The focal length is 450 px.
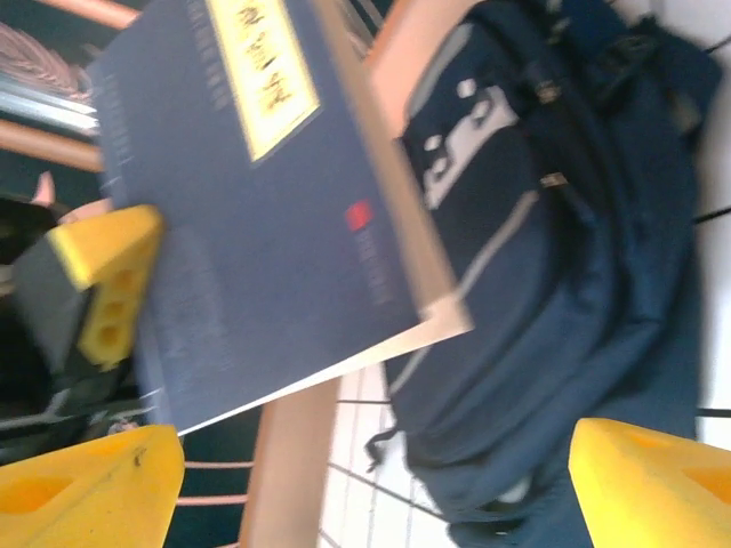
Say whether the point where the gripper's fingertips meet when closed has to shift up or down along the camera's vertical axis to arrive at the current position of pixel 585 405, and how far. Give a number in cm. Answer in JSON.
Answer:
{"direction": "down", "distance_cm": 3.1}

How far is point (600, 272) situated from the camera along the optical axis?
23.6 cm

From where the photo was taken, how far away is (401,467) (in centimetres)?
49.9

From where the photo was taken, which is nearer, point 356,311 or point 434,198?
point 356,311

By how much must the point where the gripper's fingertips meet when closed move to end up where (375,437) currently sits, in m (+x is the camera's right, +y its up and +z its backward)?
(0.011, -0.166, -0.474)

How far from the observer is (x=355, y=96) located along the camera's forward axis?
0.451ft

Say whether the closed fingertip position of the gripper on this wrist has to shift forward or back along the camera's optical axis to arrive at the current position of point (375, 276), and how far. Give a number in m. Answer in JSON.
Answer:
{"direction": "forward", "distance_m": 0.032}

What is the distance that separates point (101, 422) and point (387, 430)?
39.8 cm

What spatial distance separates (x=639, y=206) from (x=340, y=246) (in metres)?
0.19

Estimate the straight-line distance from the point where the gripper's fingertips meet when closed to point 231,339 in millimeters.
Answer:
80

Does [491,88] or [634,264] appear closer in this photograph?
[634,264]

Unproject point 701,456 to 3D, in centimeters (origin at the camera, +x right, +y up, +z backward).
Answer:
(5.4, -2.8, -7.2)

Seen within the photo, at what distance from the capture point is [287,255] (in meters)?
0.14

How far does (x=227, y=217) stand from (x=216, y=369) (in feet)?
0.18

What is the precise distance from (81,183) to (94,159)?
49mm

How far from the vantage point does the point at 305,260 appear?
0.460 ft

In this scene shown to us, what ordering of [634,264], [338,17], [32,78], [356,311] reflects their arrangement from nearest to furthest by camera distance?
[356,311], [338,17], [634,264], [32,78]

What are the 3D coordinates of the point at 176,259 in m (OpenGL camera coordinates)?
(-0.073, 0.007, -0.173)

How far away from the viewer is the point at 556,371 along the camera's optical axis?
0.24m

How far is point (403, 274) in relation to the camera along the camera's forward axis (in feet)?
0.40

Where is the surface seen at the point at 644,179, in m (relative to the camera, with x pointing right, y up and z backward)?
(0.150, 0.053, -0.240)

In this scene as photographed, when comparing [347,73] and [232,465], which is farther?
[232,465]

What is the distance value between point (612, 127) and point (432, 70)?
0.27 meters

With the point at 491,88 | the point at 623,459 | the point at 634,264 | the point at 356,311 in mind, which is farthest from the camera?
the point at 491,88

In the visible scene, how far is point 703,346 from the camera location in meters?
0.22

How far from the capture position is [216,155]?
0.544ft

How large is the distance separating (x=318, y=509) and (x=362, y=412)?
0.784 ft
